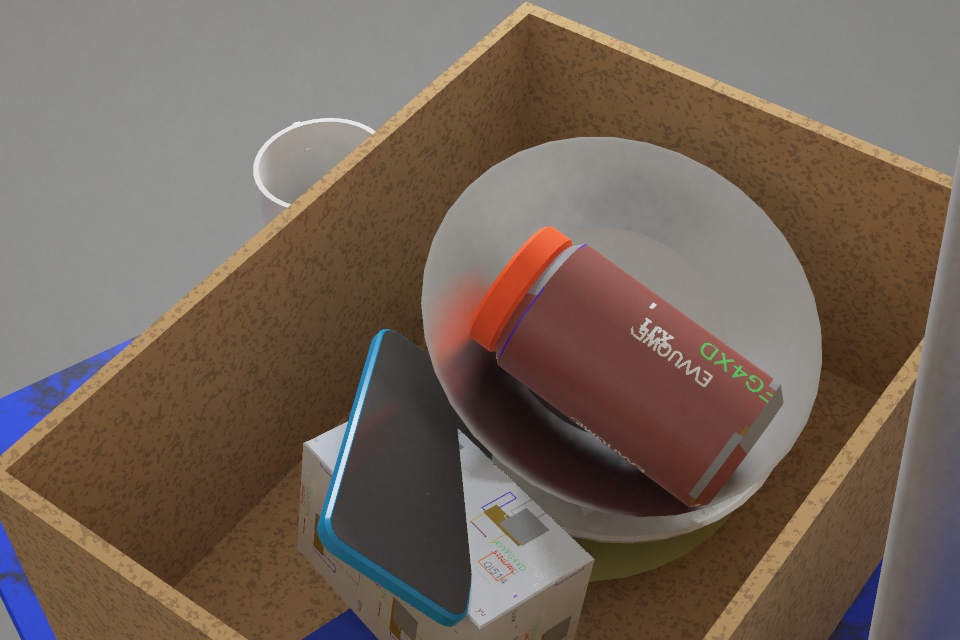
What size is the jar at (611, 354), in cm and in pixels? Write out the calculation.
Actual size ≈ 13.4 cm
Endpoints: (500, 273), (746, 454)
Size in pixels = √((746 − 500)² + (454 − 273)²) = 305 px
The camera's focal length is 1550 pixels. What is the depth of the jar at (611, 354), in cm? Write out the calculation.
Depth = focal length × actual size / size in pixels = 1550 × 13.4 / 305 = 68.1 cm
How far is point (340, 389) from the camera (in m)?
0.87
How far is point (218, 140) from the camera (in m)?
2.18
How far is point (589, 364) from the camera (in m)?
0.68
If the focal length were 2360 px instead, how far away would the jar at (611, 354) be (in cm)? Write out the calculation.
Depth = focal length × actual size / size in pixels = 2360 × 13.4 / 305 = 103.7 cm
